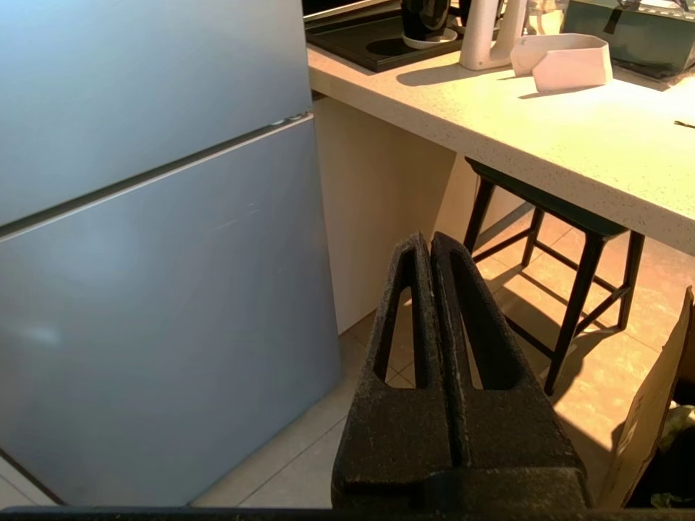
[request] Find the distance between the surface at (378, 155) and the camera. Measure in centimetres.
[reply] The depth is 101.7 centimetres.
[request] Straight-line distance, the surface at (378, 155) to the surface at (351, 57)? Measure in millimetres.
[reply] My estimate is 266 millimetres.
